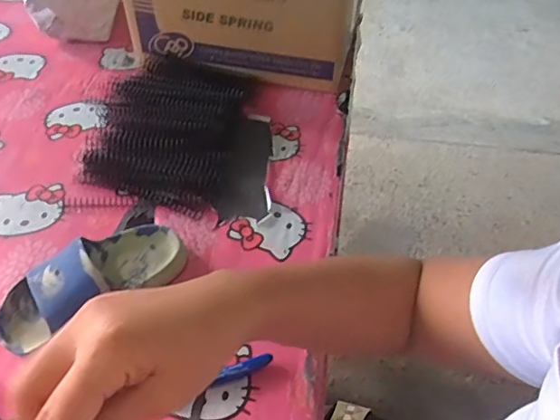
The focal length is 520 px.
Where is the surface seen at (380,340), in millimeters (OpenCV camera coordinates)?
(73, 95, 376)

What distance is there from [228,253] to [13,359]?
0.712 feet

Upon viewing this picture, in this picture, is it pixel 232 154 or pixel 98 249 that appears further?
pixel 232 154

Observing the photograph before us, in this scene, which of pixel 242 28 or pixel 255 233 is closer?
pixel 255 233

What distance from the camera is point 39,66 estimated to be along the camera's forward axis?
0.77 metres

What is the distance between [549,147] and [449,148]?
15.35 inches

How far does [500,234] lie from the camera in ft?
5.61

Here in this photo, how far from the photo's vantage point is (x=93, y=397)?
8.95 inches

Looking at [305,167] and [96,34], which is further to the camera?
[96,34]

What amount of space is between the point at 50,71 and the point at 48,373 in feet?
2.03

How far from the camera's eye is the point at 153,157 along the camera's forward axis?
1.993ft

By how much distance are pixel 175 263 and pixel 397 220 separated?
1.36 m

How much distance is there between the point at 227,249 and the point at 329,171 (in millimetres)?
166

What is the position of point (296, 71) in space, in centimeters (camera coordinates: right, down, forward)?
(2.3, -19.4, 72.3)

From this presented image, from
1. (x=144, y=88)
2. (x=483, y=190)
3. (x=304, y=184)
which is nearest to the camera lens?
(x=304, y=184)

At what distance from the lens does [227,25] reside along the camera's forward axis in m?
0.70

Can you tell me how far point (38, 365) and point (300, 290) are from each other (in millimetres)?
152

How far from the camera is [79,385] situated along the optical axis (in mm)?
226

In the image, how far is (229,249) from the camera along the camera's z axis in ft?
1.79

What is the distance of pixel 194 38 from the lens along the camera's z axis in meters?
0.72

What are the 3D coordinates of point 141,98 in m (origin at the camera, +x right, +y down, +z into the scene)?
(-0.178, -0.144, 0.669)

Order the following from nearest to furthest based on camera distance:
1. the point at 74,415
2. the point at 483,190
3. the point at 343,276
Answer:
the point at 74,415
the point at 343,276
the point at 483,190

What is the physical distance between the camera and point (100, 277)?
45.4cm
